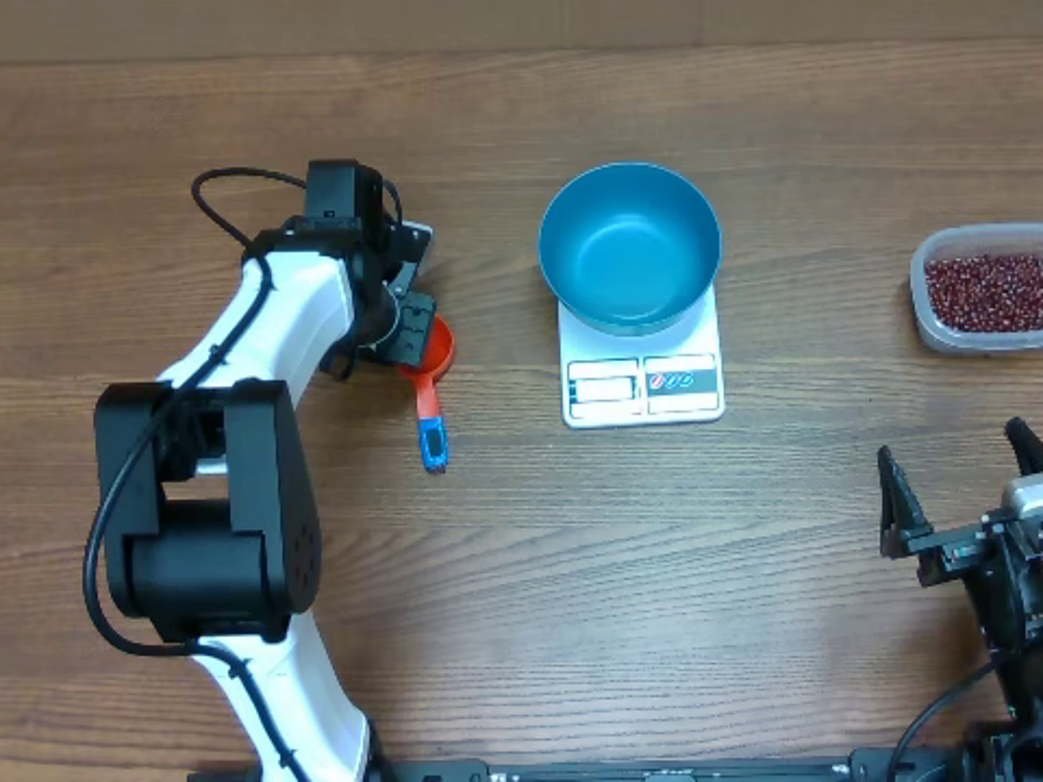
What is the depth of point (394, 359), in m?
0.855
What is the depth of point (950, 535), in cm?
68.5
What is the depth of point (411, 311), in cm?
86.2
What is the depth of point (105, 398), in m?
0.495
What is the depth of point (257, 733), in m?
0.602
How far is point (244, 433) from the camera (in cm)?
49.0
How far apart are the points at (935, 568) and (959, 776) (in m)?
0.157
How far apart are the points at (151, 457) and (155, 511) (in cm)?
2.7
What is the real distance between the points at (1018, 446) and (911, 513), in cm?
11.5
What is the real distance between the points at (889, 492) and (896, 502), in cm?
3.6
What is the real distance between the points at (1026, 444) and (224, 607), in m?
0.554
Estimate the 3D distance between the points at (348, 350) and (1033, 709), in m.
0.596
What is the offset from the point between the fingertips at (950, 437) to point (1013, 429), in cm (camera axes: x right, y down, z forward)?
4.8, -0.7, 0.1
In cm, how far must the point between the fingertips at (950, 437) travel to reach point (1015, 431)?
4.8
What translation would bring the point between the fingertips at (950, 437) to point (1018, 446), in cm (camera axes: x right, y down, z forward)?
5.1, 0.7, 0.0
